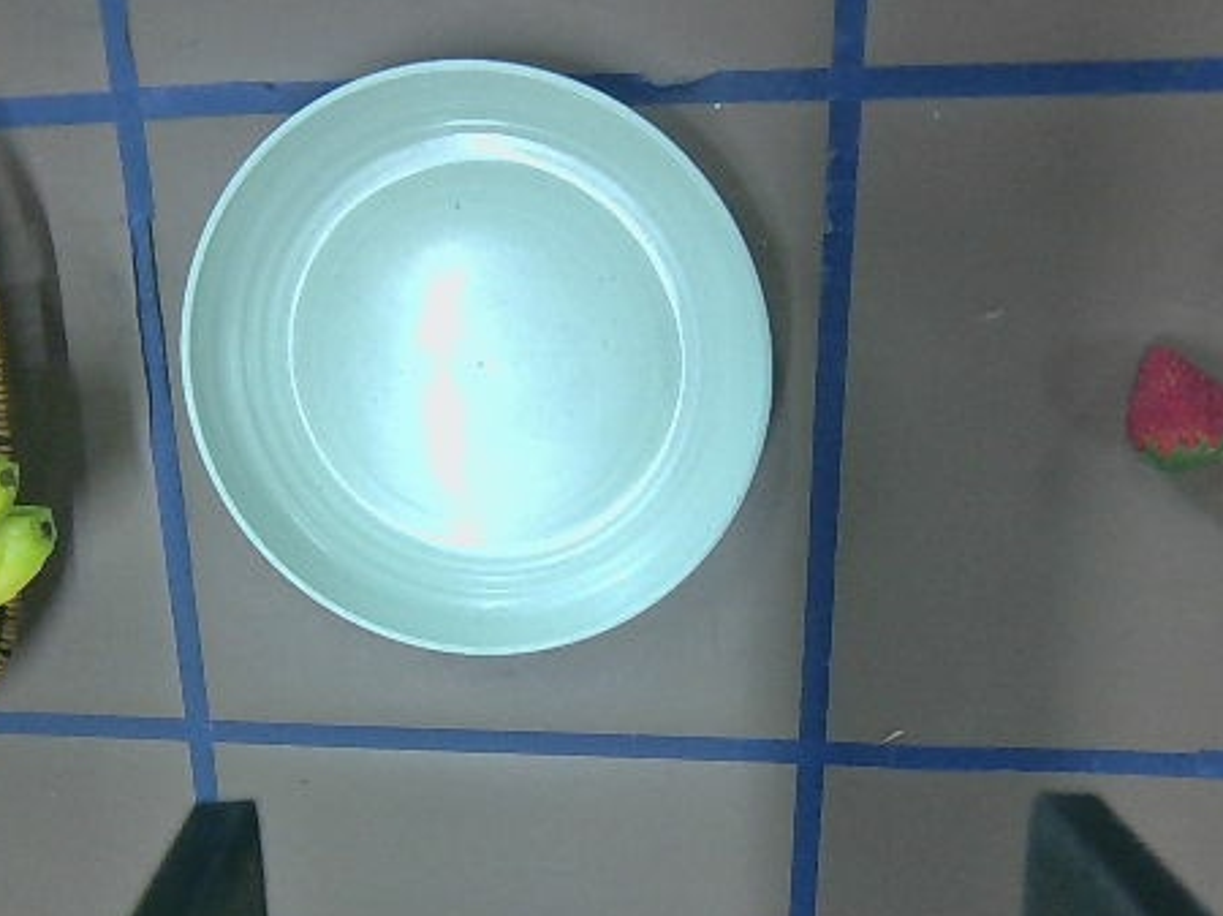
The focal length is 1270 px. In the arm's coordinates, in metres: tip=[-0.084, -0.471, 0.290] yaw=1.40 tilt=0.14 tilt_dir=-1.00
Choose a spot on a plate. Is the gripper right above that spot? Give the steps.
Plate: at (479, 338)
Spot straight below the gripper: (689, 377)
Gap right in the image ~ -0.071 m
Gap up in the image ~ 0.013 m
Image right, in the arm's axes = (cos(yaw), sin(yaw)) = (cos(1.40), sin(1.40)) = (0.170, 0.985)
Image up, in the arm's axes = (-sin(yaw), cos(yaw)) = (-0.985, 0.170)
Move = gap right * image right + gap up * image up = -0.071 * (0.170, 0.985) + 0.013 * (-0.985, 0.170) = (-0.025, -0.068) m
New position = tip + move = (-0.084, -0.471) + (-0.025, -0.068) = (-0.109, -0.539) m
Distance to move = sqrt((-0.025)**2 + (-0.068)**2) = 0.072 m
Lined up (within 0.02 m)? 0.072 >= 0.02, so no
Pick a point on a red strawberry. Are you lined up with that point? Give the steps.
Red strawberry: at (1178, 406)
Spot straight below the gripper: (689, 377)
Gap right in the image ~ 0.152 m
Gap up in the image ~ -0.004 m
Image right, in the arm's axes = (cos(yaw), sin(yaw)) = (cos(1.40), sin(1.40)) = (0.170, 0.985)
Image up, in the arm's axes = (-sin(yaw), cos(yaw)) = (-0.985, 0.170)
Move = gap right * image right + gap up * image up = 0.152 * (0.170, 0.985) + (-0.004) * (-0.985, 0.170) = (0.030, 0.149) m
New position = tip + move = (-0.084, -0.471) + (0.030, 0.149) = (-0.054, -0.322) m
Distance to move = sqrt(0.030**2 + 0.149**2) = 0.152 m
Lined up (within 0.02 m)? 0.152 >= 0.02, so no
